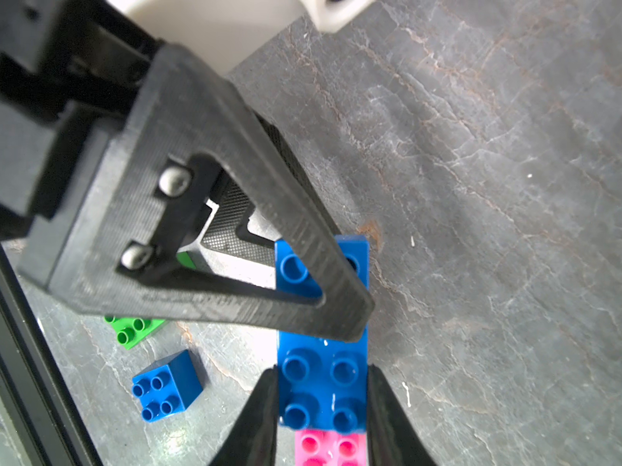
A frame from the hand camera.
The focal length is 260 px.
[request] Figure out whether pixel column 228, row 235 or the top blue brick at column 321, row 387 is nearer the camera. Answer in JSON.
[reply] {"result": "top blue brick at column 321, row 387"}
[request] I'd like to know which is nearer the camera: pixel column 39, row 405 or the pink brick at column 329, row 448. Answer in JSON.
[reply] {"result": "pink brick at column 329, row 448"}
[request] Tell me the distance from the camera to pixel column 575, row 298. Answer in centimetres. Answer in JSON.
[reply] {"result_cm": 14.1}
